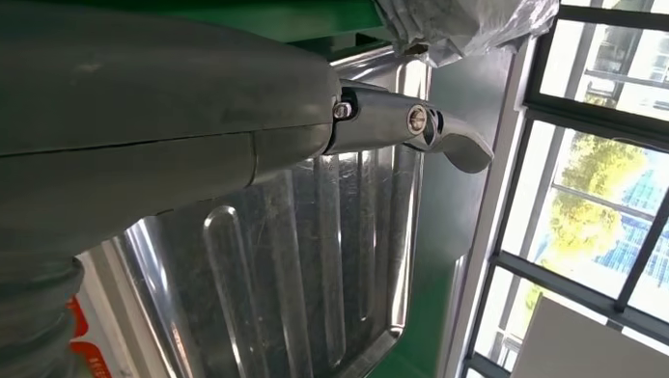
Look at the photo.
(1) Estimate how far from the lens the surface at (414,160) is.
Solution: About 0.366 m
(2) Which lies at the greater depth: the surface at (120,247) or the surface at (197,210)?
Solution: The surface at (197,210)
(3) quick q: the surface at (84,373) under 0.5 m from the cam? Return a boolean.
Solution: True
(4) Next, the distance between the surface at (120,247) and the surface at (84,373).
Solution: About 0.087 m
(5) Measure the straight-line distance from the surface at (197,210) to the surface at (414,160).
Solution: About 0.202 m
